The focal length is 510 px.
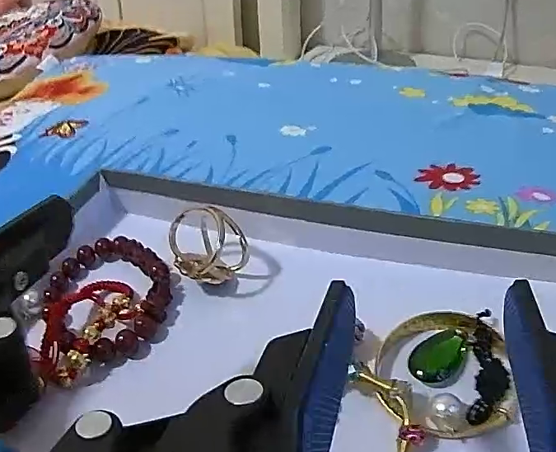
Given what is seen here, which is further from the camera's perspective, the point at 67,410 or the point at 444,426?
the point at 67,410

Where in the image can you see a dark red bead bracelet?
(155, 268)

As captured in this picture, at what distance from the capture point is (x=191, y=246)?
0.288 meters

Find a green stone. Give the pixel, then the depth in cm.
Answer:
(439, 359), 19.9 cm

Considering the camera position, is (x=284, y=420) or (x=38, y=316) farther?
(x=38, y=316)

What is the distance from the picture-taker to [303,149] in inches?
14.33

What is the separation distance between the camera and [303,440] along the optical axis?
0.248 ft

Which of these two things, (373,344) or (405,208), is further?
(405,208)

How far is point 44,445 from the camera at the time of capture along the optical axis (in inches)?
7.80

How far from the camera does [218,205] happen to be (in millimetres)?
282

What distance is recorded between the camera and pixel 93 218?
0.993 ft

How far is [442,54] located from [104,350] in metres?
0.846

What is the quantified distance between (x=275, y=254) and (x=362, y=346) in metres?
0.076

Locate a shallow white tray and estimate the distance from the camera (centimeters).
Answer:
[394,223], 24.3 centimeters

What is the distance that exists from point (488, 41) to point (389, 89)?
21.03 inches

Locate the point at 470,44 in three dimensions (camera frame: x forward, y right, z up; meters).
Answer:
(0.838, 0.343, 0.334)

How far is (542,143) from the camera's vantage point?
1.087 ft

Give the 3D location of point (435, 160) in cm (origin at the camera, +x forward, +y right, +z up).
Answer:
(33.2, 10.7, 4.5)

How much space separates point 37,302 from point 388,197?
218mm

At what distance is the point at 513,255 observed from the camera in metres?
0.227
